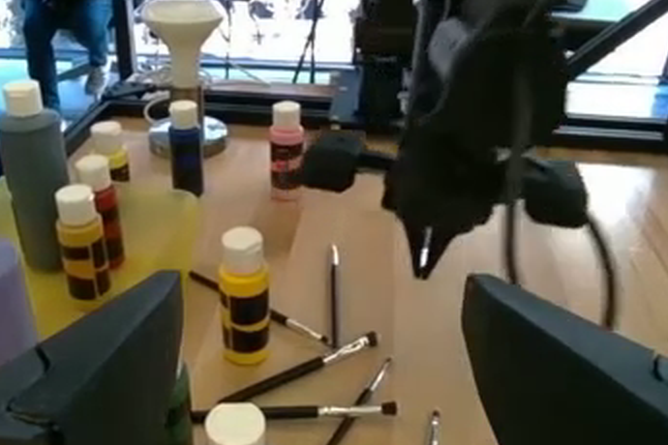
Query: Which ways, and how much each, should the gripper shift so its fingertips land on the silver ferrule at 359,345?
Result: 5.9 cm right, 21.0 cm down, 29.9 cm forward
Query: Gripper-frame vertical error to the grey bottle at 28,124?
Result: 6.2 cm down
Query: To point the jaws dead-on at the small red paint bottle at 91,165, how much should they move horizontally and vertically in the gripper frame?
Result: 15.0 cm left, 9.9 cm down
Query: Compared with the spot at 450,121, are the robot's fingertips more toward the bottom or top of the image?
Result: bottom
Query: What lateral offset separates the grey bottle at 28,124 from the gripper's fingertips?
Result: 19.4 cm left
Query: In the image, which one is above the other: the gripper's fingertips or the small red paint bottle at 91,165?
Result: the small red paint bottle at 91,165
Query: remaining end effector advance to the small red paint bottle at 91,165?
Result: around 38.5 cm
